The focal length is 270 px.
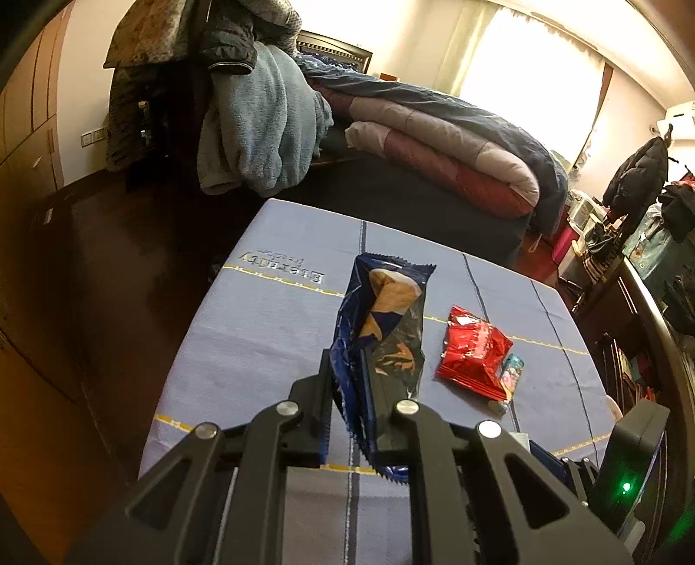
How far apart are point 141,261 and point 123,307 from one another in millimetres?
229

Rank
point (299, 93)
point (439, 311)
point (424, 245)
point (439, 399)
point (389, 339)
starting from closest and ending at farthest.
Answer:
point (389, 339) < point (439, 399) < point (439, 311) < point (424, 245) < point (299, 93)

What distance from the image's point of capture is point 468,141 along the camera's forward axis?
0.524m

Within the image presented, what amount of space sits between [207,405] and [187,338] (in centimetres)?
5.9

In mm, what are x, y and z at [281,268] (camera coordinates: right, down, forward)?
(-68, -20, 267)

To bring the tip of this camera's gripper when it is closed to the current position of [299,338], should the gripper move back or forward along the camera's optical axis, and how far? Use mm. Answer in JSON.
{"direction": "forward", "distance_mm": 85}

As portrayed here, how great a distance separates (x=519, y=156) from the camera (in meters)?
0.482

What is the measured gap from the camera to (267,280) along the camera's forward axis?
0.823 ft

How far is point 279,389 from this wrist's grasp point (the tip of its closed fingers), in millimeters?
80

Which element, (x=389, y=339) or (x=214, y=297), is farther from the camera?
(x=214, y=297)

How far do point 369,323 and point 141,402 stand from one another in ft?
2.442

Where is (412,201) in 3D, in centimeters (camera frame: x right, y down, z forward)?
(16.9, -22.9, 66.6)

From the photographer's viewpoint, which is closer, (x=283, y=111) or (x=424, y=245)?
(x=424, y=245)

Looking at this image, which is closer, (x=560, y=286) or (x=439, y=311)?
(x=439, y=311)

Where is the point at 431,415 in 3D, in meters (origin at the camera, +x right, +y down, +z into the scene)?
(0.024, 0.036, 0.067)

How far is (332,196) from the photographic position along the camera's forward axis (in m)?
0.800

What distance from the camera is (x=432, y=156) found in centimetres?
59.1

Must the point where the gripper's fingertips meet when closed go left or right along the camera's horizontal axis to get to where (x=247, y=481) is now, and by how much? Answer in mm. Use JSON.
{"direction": "left", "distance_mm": 21}

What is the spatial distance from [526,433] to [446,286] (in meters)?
0.203

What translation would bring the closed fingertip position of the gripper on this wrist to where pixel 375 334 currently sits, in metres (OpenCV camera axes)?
(0.012, -0.015, -0.017)

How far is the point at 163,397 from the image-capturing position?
0.144 m

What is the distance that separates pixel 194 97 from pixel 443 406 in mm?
604

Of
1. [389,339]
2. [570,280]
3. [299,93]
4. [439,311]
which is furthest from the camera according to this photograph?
[570,280]

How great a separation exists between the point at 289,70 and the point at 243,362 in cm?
62.2

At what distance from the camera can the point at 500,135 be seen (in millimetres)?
488

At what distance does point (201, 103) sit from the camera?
1.181ft

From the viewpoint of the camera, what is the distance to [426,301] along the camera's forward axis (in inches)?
11.50
